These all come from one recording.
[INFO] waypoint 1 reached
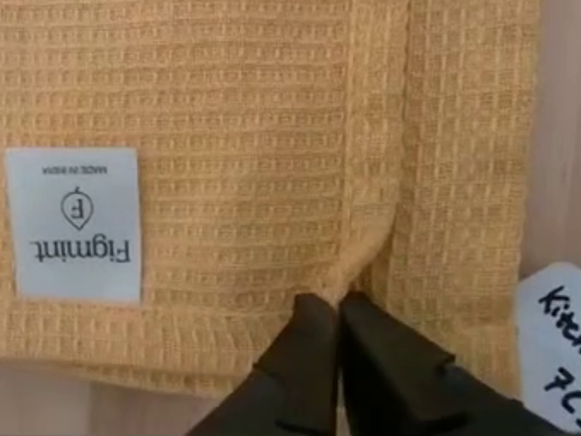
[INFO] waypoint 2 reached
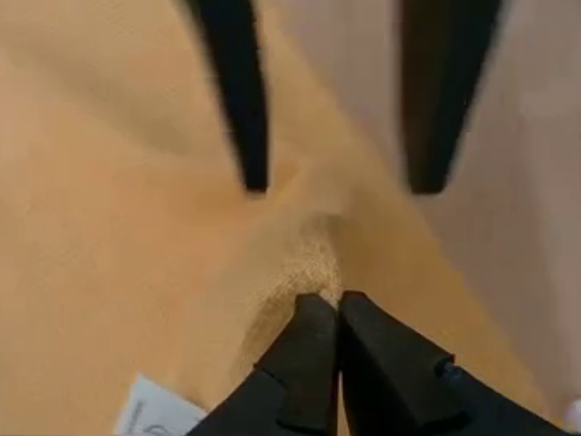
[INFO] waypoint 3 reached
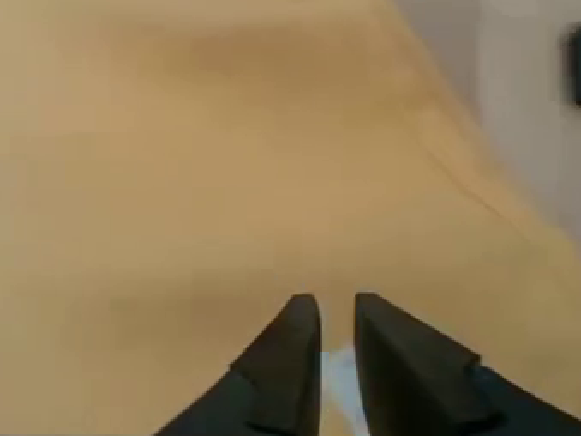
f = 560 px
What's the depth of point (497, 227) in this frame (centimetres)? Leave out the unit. 17.1
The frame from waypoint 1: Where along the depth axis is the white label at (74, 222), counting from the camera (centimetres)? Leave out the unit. 11.7
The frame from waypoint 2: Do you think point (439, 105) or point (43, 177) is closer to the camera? point (439, 105)
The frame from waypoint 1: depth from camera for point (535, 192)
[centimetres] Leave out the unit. 11.4
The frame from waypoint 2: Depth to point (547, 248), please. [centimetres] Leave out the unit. 22.2
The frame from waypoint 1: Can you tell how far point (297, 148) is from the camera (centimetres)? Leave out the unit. 11.4
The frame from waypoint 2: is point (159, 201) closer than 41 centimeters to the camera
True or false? True.
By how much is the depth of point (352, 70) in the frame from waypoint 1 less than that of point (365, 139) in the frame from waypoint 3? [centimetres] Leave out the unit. 7.4
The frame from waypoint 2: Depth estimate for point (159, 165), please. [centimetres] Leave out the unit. 22.8
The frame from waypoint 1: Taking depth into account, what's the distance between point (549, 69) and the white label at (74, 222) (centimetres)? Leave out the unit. 10.3
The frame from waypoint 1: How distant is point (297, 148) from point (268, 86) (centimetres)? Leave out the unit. 1.4
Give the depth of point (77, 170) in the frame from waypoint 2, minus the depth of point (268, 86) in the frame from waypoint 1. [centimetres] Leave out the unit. 12.1
